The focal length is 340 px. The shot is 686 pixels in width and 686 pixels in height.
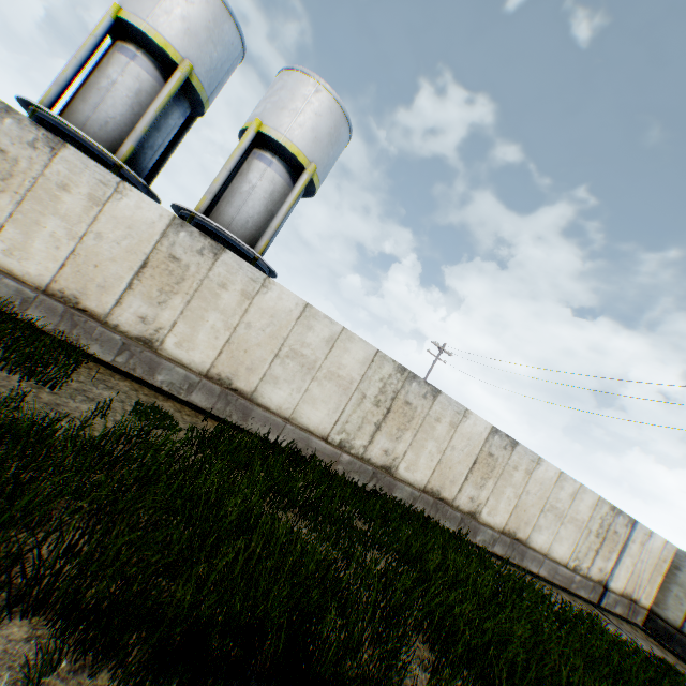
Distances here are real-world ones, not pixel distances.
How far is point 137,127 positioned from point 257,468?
1345 centimetres

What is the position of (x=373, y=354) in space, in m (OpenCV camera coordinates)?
(0.87, 0.32, 9.75)

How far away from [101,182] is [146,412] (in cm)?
513

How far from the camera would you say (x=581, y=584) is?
1316cm

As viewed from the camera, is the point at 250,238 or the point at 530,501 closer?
the point at 530,501

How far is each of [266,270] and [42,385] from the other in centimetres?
1071

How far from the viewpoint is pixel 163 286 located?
7.98 m

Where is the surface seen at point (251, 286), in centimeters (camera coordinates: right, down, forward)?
(-229, -141, 858)

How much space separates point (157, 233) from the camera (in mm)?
7852

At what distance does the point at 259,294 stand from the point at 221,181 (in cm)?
773

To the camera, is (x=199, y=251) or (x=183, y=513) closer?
(x=183, y=513)

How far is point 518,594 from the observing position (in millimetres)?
7727

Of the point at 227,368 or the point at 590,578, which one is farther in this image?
the point at 590,578

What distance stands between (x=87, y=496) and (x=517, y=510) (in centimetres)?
1275

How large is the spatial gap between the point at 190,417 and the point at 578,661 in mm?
8639

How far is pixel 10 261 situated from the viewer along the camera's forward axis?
7074mm

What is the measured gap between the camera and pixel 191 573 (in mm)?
2945

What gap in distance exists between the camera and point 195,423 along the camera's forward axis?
25.2ft

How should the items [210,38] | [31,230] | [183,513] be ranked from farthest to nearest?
[210,38], [31,230], [183,513]

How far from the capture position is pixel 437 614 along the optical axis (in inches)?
198

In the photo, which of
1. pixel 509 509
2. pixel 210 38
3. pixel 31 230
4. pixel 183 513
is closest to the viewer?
pixel 183 513

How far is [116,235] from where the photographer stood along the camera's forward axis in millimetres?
7609

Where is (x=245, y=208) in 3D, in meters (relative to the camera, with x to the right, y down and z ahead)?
(-4.01, -5.56, 14.17)
